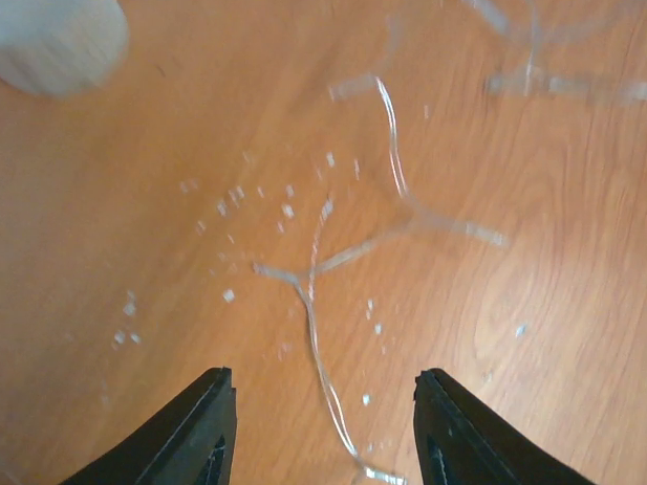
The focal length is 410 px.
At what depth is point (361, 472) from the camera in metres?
0.23

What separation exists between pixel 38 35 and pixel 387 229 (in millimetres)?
230

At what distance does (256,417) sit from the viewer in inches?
9.18

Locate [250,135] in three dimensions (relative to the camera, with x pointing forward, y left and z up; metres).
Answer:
(0.270, 0.048, 0.070)

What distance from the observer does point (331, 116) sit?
276 millimetres

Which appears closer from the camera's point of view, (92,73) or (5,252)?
(5,252)

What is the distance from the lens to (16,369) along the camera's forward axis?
23.2 cm

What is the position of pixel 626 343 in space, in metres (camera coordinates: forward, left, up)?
(0.253, -0.189, -0.063)

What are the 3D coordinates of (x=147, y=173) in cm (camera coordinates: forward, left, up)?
(26.1, 11.3, 4.4)

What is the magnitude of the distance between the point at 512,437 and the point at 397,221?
20.6 cm

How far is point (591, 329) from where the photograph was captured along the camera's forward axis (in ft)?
0.83

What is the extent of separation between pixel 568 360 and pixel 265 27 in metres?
0.30

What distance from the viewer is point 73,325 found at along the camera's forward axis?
23.9cm

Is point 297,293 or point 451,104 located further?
point 451,104

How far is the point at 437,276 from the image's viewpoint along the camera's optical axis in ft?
0.84

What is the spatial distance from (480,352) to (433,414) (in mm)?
189

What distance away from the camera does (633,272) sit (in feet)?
0.86

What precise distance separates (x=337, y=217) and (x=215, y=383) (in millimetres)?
187

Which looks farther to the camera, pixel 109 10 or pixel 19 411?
pixel 109 10

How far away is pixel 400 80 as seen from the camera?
0.935ft

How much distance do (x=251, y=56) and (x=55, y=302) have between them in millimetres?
203
